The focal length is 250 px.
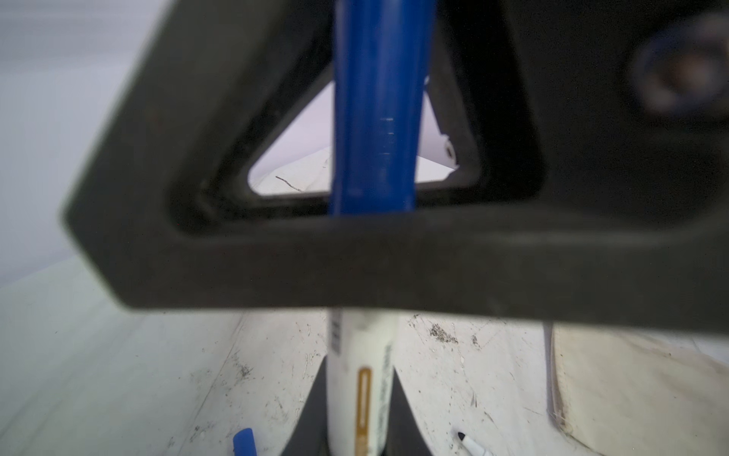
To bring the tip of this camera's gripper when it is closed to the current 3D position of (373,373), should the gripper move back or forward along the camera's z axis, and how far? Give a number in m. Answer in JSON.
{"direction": "back", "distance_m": 0.045}

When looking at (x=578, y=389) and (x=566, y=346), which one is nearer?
(x=578, y=389)

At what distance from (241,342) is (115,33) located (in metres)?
0.32

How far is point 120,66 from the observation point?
277 millimetres

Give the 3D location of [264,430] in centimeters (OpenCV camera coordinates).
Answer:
(-7.1, 14.5, 19.2)

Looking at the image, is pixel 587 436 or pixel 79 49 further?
pixel 79 49

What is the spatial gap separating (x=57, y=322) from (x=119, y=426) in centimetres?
13.4

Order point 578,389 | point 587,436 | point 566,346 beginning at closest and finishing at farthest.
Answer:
point 587,436
point 578,389
point 566,346

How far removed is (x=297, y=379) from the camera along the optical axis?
8.62 inches

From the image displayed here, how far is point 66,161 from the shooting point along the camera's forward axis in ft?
0.89

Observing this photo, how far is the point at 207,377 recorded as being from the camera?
21.6 centimetres

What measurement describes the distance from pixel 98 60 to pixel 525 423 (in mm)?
508

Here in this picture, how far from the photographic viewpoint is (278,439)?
0.618 feet

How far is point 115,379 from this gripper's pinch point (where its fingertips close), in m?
0.24

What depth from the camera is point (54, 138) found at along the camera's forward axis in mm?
260

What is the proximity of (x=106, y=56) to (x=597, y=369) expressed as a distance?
22.03 inches

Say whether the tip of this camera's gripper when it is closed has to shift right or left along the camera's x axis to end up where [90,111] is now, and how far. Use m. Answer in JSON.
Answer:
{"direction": "left", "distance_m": 0.285}

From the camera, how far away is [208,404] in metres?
0.20

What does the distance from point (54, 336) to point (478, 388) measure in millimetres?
384

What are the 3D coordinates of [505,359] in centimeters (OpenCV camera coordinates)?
(13.9, 12.0, 24.3)

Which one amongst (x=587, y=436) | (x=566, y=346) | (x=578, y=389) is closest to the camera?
(x=587, y=436)

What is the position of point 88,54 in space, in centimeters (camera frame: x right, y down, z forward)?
(-27.1, -15.9, 25.6)

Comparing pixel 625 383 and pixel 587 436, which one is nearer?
pixel 587 436

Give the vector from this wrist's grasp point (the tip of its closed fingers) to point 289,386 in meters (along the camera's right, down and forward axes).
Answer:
(-0.058, 0.077, 0.120)

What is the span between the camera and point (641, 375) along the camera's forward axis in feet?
0.76

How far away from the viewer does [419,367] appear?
23.3 cm
